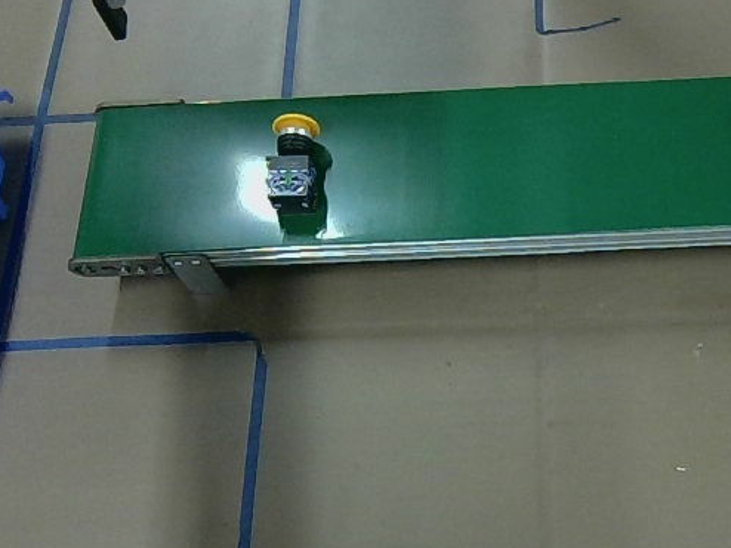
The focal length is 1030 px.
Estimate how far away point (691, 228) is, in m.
0.84
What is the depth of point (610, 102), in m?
0.90
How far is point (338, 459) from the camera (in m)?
0.84
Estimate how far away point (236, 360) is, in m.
0.89
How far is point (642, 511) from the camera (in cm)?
81.2
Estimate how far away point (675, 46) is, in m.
1.00
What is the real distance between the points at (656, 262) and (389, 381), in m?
0.25
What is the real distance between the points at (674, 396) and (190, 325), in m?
0.42
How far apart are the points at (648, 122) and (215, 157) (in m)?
0.38
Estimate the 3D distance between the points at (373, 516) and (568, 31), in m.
0.51
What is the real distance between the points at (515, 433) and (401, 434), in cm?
9.4
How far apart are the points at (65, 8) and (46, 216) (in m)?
0.25
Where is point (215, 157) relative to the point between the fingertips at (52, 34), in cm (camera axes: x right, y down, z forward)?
4.1, 4.2, 22.0
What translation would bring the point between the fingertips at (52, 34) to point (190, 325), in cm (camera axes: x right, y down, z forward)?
1.6, 18.7, 22.9
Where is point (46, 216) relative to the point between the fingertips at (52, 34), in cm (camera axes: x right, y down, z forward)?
-13.2, 8.6, 27.7
